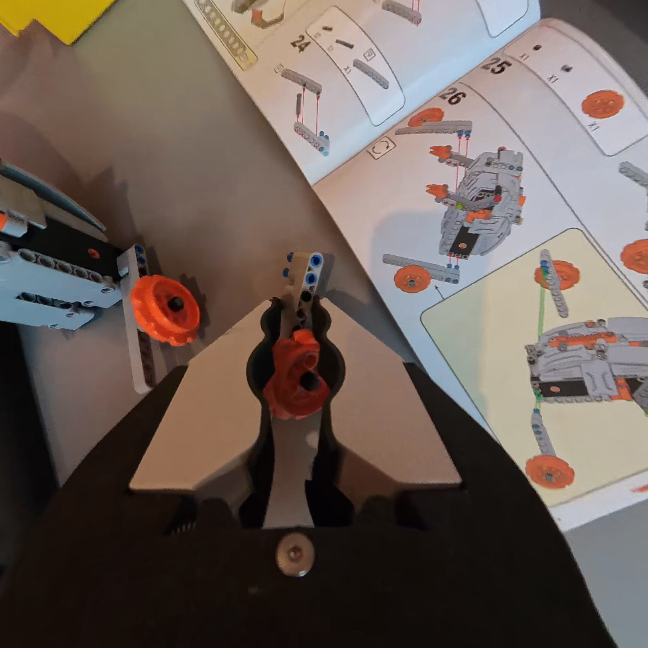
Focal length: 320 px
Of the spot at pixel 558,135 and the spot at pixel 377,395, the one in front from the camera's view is the spot at pixel 377,395.
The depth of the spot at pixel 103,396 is 19.1cm.
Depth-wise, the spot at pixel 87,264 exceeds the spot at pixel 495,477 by 10.0cm.
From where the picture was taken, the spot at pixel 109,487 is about 6.0cm away.
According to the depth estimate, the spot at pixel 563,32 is 14.7cm from the camera.
